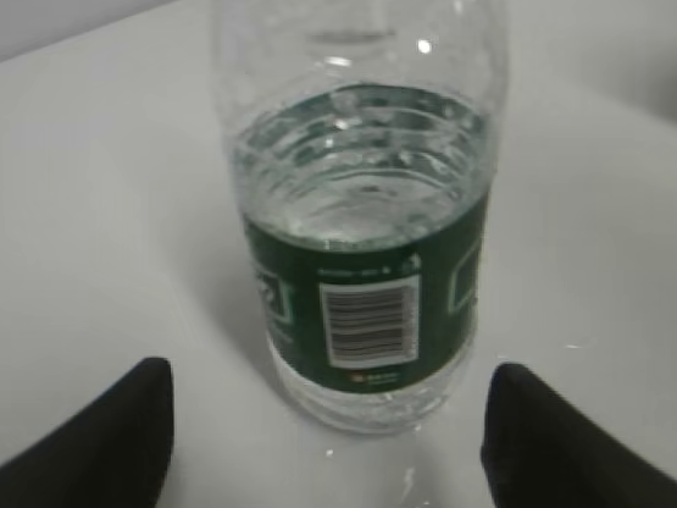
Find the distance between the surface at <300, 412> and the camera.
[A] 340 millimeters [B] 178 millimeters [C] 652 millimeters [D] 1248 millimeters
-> B
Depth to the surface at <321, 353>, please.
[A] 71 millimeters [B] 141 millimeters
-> B
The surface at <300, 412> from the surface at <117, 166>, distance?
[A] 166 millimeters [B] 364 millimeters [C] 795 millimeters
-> A
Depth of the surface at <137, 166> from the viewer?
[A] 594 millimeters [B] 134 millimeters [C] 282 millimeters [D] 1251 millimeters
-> C
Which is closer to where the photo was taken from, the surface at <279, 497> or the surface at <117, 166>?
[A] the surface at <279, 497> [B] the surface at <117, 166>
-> A
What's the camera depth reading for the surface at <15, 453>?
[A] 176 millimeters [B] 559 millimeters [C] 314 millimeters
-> A
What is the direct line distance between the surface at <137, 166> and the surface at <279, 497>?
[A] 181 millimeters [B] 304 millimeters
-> A
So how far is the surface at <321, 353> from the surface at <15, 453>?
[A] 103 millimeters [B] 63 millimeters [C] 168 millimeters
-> A
